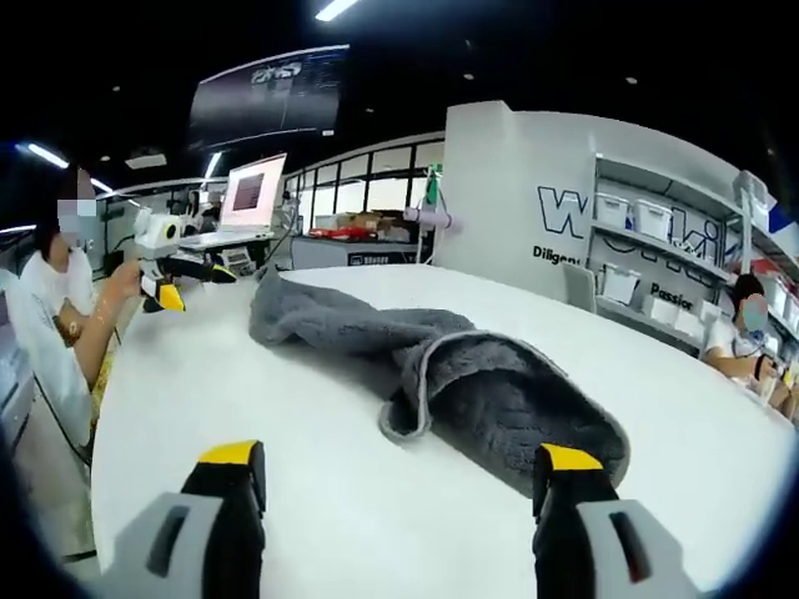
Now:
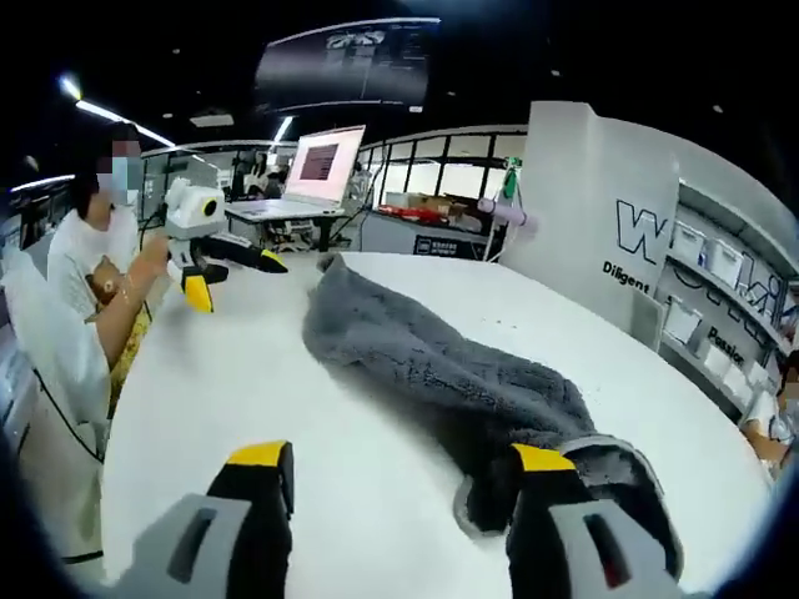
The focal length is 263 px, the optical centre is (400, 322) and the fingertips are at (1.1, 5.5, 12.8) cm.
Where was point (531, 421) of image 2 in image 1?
[420, 337]
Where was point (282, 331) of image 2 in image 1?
[233, 333]
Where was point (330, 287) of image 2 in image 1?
[266, 291]
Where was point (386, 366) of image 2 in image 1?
[311, 329]
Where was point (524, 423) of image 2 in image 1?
[416, 341]
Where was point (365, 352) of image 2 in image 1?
[296, 323]
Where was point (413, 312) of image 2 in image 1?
[335, 297]
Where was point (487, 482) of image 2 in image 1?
[403, 400]
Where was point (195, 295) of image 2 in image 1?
[169, 299]
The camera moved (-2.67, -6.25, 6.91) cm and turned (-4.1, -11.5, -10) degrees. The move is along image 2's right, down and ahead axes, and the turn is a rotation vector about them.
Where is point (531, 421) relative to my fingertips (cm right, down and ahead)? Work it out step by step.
Match in image 1: (420, 337)
Lens distortion: too large to triangulate
Estimated depth ≈ 16.2 cm
Right of the camera ≈ 9.3 cm
Down from the camera ≈ 7.1 cm
From the fingertips = (right, down, depth) - fingertips = (9.3, 7.1, 16.2) - (1.1, 5.5, 12.8) = (8.2, 1.6, 3.4) cm
Between the fingers? no
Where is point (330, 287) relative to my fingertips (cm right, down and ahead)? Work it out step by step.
Match in image 1: (266, 291)
Lens distortion: too large to triangulate
Estimated depth ≈ 34.2 cm
Right of the camera ≈ -9.5 cm
Down from the camera ≈ -4.7 cm
From the fingertips = (right, down, depth) - fingertips = (-9.5, -4.7, 34.2) - (1.1, 5.5, 12.8) = (-10.6, -10.2, 21.4) cm
Between the fingers? no
